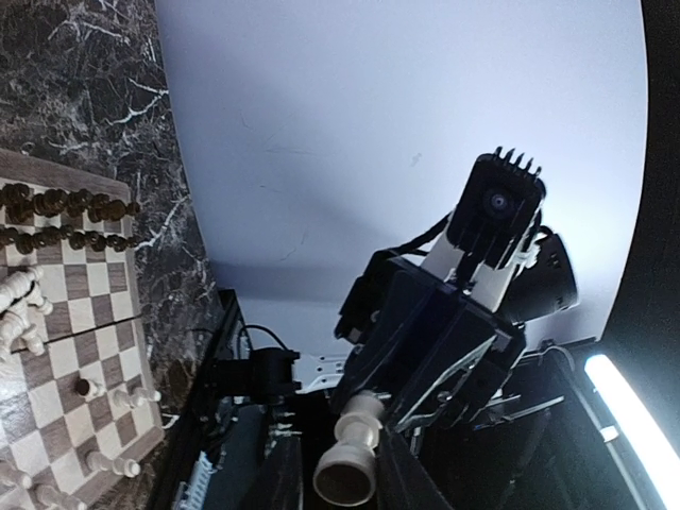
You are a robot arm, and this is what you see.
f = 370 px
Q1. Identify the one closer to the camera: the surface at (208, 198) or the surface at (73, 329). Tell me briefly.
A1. It looks like the surface at (73, 329) is nearer.

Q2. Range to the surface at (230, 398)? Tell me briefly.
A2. About 60.0 centimeters.

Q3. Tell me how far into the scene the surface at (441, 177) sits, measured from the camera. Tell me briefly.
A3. It's about 64.3 centimeters away.

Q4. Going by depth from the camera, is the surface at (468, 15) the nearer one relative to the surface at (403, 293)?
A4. No

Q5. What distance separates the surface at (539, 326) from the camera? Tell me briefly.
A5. Depth: 79.1 centimeters.

